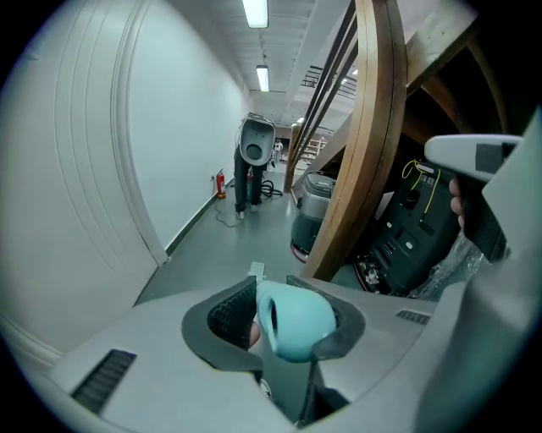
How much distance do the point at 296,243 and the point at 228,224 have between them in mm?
917

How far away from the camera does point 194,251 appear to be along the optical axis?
1.16 m

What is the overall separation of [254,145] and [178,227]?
45.68 inches

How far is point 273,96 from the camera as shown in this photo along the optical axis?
3202mm

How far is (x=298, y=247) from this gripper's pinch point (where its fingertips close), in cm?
117.9

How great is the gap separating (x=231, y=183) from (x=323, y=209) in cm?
237.5

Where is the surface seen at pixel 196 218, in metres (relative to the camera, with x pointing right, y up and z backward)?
(-0.982, -0.045, -1.565)

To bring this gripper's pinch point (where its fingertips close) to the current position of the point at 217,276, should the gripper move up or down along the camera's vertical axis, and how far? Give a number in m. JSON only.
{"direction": "down", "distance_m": 0.466}

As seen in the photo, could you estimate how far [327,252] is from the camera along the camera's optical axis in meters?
0.65

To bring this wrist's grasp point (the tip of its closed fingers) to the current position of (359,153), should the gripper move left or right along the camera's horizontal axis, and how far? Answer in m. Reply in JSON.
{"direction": "right", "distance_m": 0.345}

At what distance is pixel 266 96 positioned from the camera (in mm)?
3225

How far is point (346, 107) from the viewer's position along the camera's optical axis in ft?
10.56

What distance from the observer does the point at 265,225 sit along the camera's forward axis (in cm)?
167.6

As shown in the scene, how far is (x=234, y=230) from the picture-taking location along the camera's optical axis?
60.08 inches

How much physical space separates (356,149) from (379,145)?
93 mm

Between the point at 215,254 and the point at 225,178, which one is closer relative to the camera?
the point at 215,254

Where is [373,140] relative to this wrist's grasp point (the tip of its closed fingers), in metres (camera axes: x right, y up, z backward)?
(0.376, 0.331, -0.249)

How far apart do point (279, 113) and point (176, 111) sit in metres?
4.02

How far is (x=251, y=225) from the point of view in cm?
165.0

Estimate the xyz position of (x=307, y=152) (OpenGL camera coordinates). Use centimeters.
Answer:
(135.0, 228.3, -427.6)

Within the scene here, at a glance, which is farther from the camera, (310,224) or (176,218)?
(176,218)

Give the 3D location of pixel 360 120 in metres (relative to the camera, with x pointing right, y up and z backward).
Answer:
(0.367, 0.389, -0.387)

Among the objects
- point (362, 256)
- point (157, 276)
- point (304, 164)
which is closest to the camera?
point (157, 276)

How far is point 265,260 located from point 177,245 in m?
0.96

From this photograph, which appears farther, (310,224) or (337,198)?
(310,224)

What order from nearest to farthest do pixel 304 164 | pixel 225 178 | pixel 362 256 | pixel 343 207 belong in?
1. pixel 343 207
2. pixel 362 256
3. pixel 225 178
4. pixel 304 164

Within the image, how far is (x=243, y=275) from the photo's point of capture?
1023 millimetres
